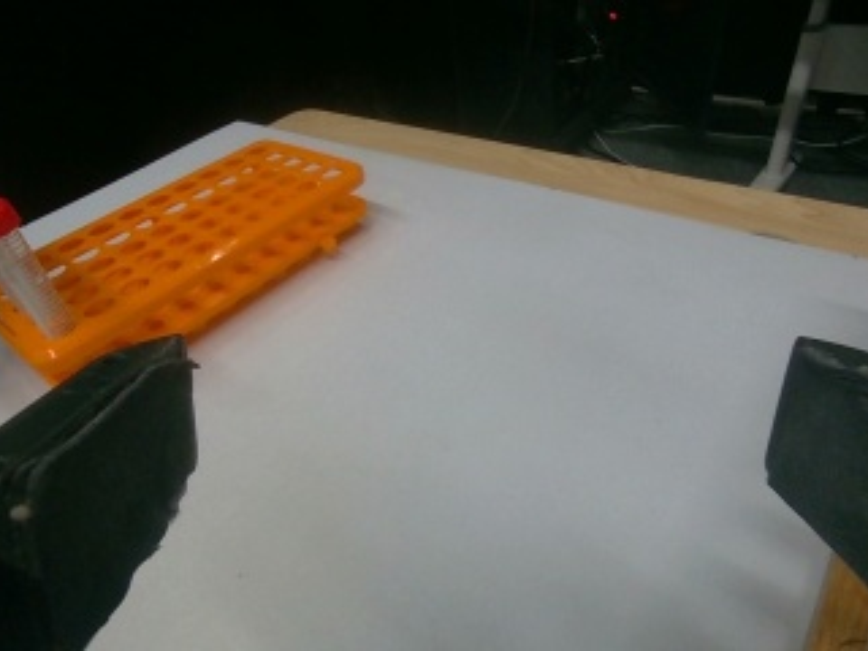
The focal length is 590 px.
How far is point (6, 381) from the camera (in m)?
0.362
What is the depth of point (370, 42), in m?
1.565
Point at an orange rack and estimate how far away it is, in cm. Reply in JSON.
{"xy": [158, 264], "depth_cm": 35.5}
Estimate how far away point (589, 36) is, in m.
1.829
